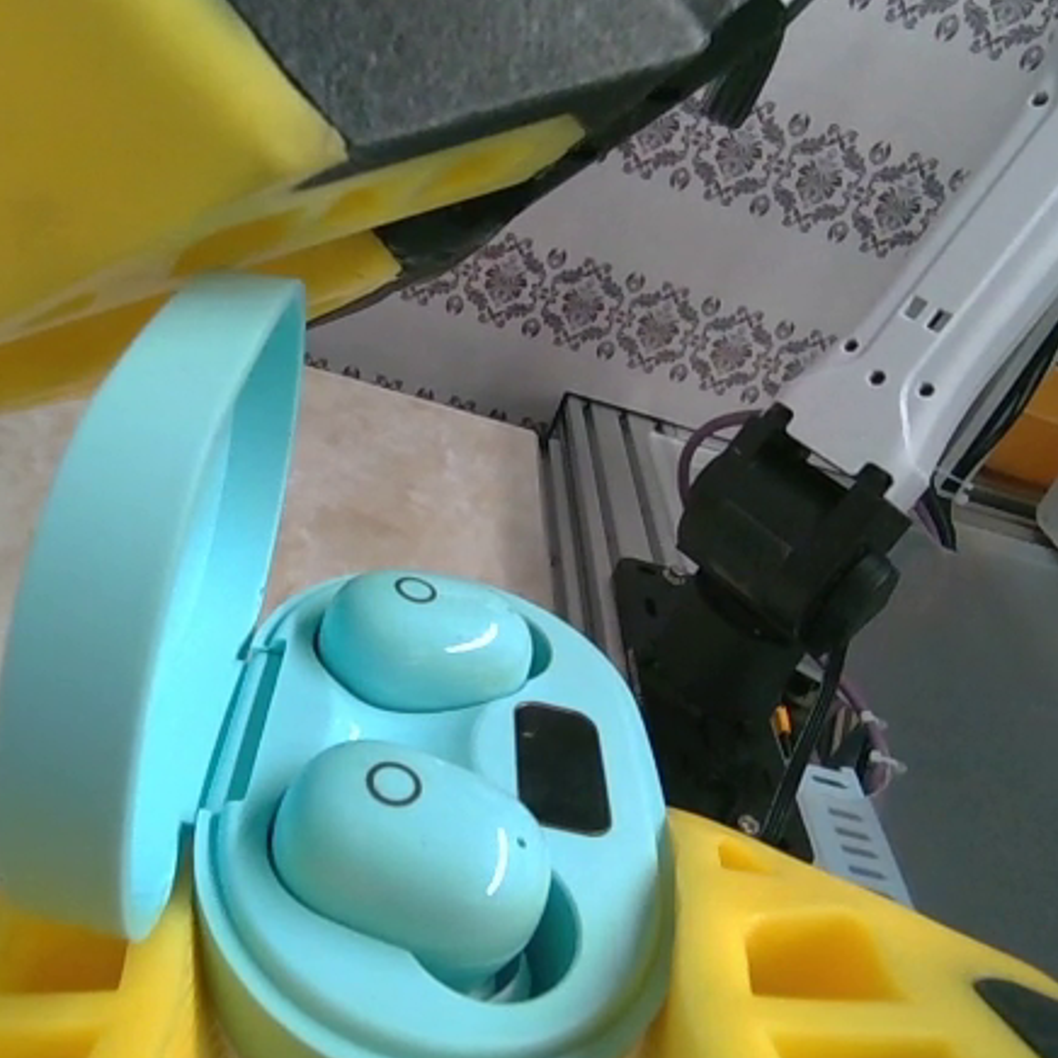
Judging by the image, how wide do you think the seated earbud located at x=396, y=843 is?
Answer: 14 mm
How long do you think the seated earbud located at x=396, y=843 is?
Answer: 20 mm
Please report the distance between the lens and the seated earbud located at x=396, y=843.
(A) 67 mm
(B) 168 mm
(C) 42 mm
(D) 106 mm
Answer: A
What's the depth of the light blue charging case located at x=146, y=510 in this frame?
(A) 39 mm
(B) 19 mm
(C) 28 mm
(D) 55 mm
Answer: D
